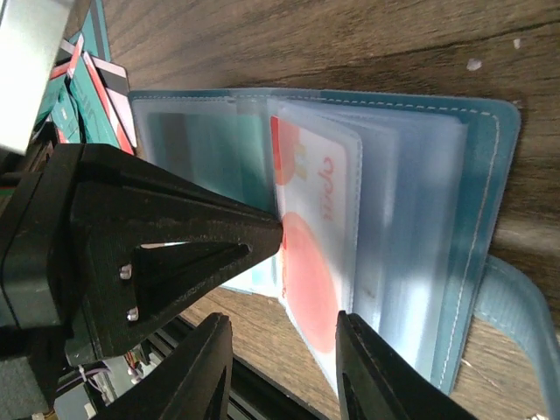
distance from camera to the surface at 409,217? I need it in cm. -> 9.3 centimeters
what depth is the surface at 445,298 at
I need it in cm. -> 10.4 centimeters
How far does the surface at 506,243 sit from the surface at 455,249? I need it in cm. -> 1.3 centimeters
